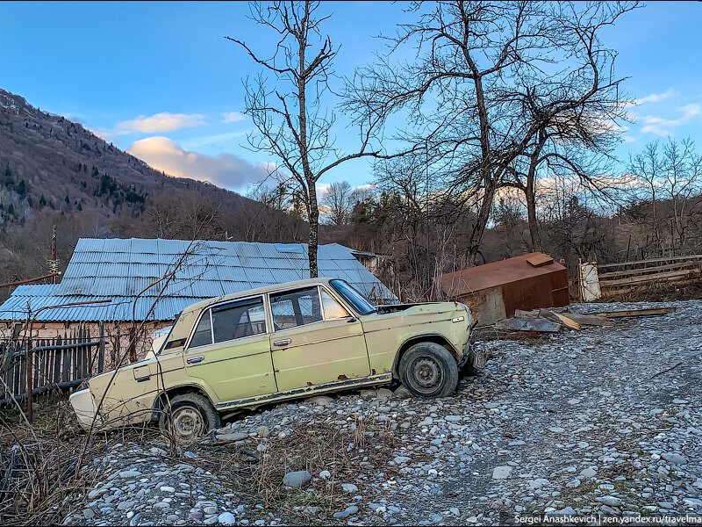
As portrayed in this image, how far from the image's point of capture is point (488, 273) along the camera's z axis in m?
12.9

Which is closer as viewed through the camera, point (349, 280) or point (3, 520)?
point (3, 520)

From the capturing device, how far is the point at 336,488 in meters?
4.42

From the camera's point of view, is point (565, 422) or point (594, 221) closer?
point (565, 422)

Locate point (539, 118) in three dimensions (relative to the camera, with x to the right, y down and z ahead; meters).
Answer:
(6.74, -5.20, 17.52)

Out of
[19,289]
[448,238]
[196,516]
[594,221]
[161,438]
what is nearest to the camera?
[196,516]

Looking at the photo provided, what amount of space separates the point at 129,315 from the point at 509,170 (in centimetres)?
1413

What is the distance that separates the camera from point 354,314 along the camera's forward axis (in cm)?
682

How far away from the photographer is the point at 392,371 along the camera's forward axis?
261 inches

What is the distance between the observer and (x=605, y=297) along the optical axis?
17.7 metres

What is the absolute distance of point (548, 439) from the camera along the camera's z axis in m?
5.15

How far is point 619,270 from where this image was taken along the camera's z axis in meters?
20.3

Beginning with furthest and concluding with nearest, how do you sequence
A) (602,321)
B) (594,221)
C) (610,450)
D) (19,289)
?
1. (594,221)
2. (19,289)
3. (602,321)
4. (610,450)

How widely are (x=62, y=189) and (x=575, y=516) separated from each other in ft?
164

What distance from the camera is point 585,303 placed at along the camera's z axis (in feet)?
49.8

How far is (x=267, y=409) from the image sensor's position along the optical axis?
7.13 metres

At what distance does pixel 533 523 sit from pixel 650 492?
3.22 ft

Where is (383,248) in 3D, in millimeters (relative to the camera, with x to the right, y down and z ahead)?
(1122, -534, 17237)

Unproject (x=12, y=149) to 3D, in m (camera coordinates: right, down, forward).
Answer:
(-4.35, -1.46, 6.53)

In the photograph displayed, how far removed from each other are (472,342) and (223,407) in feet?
17.6

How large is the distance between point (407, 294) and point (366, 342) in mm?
4518

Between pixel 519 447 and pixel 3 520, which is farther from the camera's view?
pixel 519 447

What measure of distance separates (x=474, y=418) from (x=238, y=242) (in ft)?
56.1
